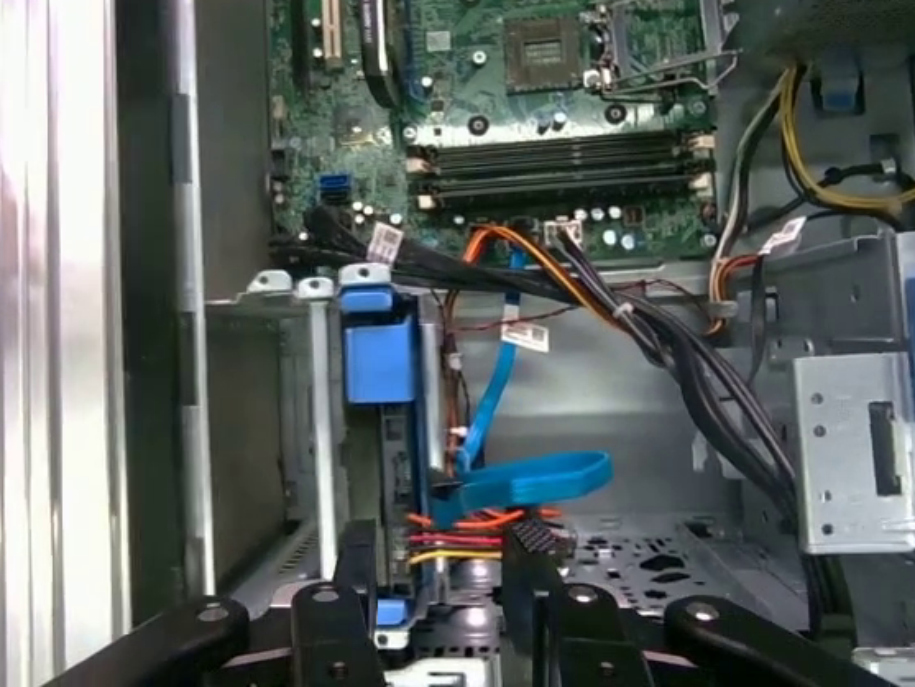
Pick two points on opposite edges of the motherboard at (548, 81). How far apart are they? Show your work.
True size ~ 25.0 cm
Endpoints: (271, 81), (718, 81)
Apparent size = 718 - 271 = 447 px
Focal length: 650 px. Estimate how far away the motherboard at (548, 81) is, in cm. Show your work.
Distance = focal length * true size / apparent size = 650 * 25.0 / 447 = 36.4 cm
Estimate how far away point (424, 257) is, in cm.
30.0
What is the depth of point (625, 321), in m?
0.297
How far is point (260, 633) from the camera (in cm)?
11.0
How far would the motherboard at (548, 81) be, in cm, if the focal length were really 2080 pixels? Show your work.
Distance = focal length * true size / apparent size = 2080 * 25.0 / 447 = 116.3 cm
